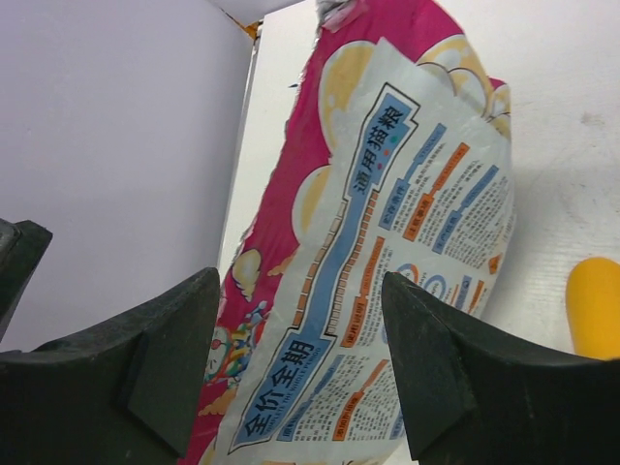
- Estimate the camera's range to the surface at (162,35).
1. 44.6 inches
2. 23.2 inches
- 2.
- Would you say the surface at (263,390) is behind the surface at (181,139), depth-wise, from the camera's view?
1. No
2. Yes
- 1.
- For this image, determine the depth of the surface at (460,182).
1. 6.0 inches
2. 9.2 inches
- 2.
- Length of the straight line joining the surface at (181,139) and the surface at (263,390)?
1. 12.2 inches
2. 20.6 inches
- 2.
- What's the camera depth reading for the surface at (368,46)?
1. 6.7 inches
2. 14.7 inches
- 1.
